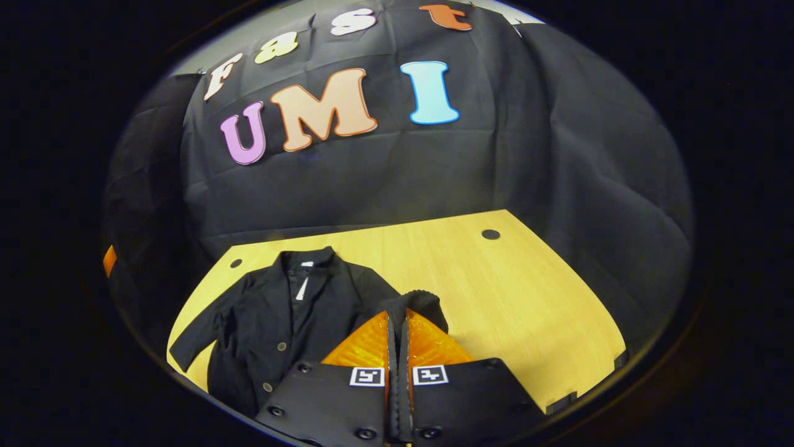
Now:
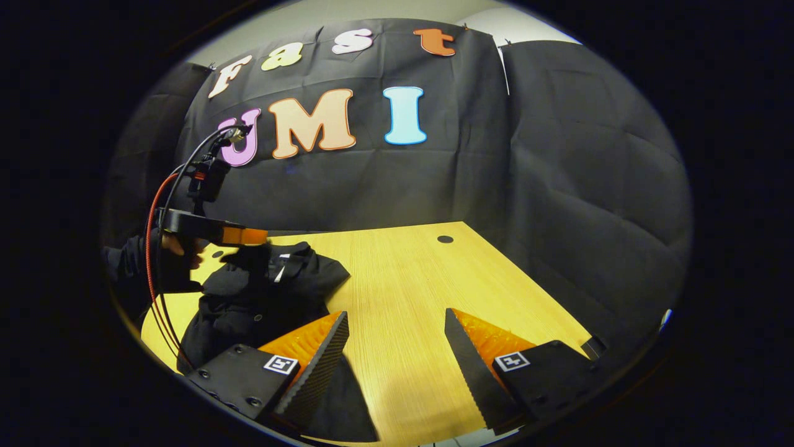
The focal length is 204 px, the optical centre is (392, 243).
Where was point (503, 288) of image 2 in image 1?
[557, 301]
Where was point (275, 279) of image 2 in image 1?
[298, 296]
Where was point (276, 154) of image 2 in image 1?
[288, 146]
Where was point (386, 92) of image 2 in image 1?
[404, 68]
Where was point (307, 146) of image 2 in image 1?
[322, 134]
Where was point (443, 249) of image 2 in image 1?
[488, 246]
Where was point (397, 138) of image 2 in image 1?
[425, 117]
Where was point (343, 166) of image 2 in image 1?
[365, 152]
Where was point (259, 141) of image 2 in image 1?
[267, 135]
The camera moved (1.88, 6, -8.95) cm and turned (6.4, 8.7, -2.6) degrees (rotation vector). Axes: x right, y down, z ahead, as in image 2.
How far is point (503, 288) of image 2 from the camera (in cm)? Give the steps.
Match in image 1: (557, 301)
Lens distortion: too large to triangulate
Estimated depth ≈ 40.7 cm
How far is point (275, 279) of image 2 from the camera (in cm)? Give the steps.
Match in image 1: (298, 296)
Lens distortion: too large to triangulate
Estimated depth ≈ 44.9 cm
